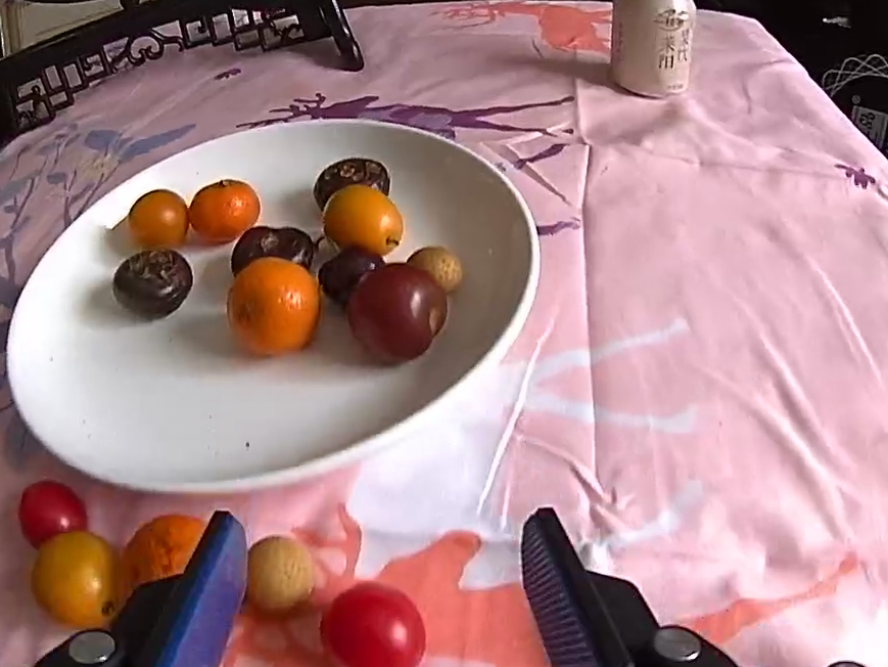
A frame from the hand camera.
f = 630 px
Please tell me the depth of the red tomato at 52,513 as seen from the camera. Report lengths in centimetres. Approximately 21.3 centimetres
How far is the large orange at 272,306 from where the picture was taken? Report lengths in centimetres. Approximately 25.1 centimetres
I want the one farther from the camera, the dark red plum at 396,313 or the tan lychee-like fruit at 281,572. The dark red plum
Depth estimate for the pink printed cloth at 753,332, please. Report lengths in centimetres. Approximately 25.2 centimetres
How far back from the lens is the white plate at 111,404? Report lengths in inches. Approximately 10.5 inches
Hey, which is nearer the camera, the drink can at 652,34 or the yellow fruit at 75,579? The yellow fruit
